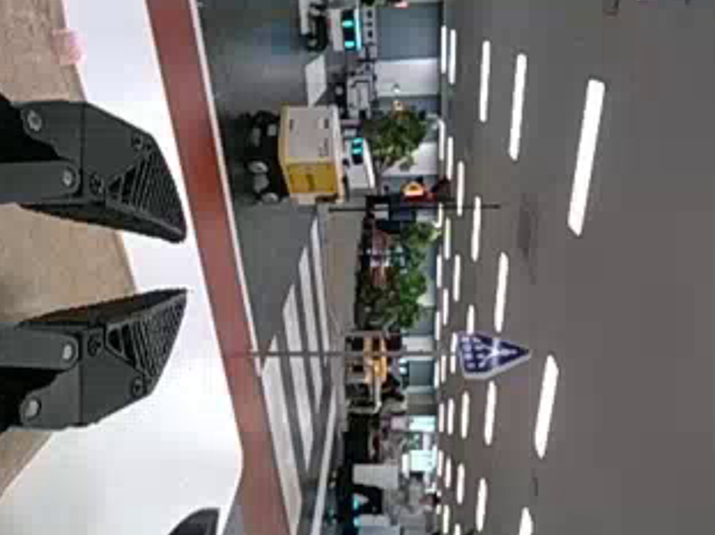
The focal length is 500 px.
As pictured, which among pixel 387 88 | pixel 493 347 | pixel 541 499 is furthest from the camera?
pixel 387 88

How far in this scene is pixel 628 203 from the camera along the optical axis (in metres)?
3.42

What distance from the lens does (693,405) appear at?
272.8 centimetres

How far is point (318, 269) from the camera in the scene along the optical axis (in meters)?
6.62

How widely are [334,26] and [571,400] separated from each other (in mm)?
5264

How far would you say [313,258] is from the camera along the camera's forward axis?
6.29 metres

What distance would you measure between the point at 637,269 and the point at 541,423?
2620mm

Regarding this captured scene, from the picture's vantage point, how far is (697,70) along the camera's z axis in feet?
8.54

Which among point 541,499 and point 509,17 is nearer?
point 541,499

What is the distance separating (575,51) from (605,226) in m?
1.65

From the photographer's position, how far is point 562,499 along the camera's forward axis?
16.143 ft

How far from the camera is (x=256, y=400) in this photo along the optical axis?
3.93m

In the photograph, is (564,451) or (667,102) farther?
(564,451)

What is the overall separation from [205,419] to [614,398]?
3745mm

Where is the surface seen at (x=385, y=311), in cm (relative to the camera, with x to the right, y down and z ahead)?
(63.2, 99.7, 1143.0)

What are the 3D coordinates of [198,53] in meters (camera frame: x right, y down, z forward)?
(-0.918, -1.239, 2.854)

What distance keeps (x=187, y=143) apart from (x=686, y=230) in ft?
9.22

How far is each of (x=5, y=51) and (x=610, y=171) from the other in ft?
13.18

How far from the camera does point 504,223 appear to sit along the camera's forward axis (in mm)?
7093

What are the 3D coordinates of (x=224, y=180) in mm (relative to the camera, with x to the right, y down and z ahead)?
(-869, -571, 3239)

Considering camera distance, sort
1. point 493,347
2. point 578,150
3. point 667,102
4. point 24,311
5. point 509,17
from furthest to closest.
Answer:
point 509,17 > point 578,150 > point 493,347 > point 667,102 > point 24,311

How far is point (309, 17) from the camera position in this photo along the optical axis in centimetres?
649.1

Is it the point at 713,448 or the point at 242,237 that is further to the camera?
the point at 242,237
